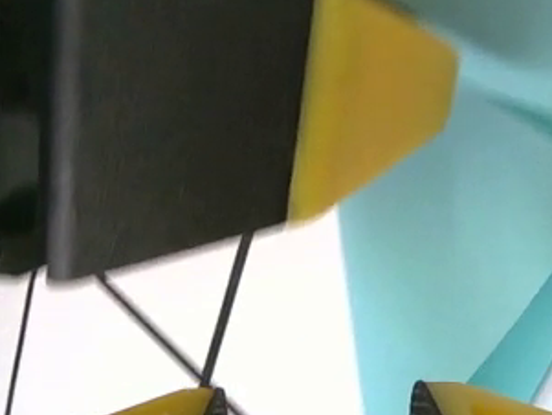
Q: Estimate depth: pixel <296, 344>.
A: 18.8 centimeters
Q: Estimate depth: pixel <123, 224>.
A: 10.1 centimeters
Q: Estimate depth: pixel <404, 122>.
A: 11.4 centimeters
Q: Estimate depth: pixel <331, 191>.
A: 10.5 centimeters
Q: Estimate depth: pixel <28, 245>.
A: 10.9 centimeters
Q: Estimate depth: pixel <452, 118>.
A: 14.9 centimeters
